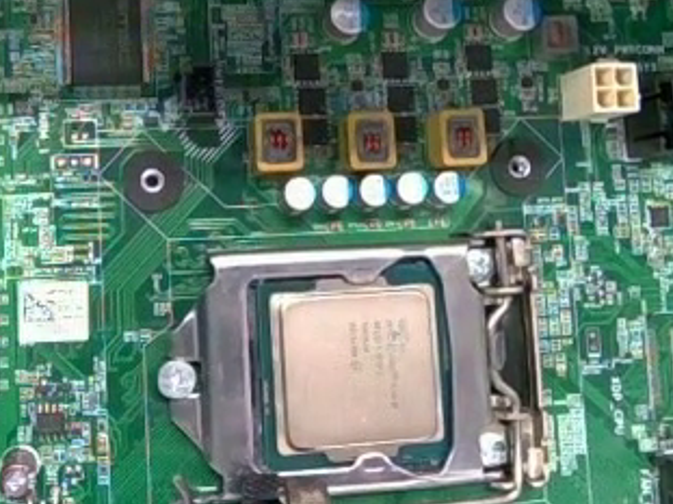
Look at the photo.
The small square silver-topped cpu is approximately 3 cm in width.
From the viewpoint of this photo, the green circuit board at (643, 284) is 18 cm away.
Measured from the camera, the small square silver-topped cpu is 16 cm away.
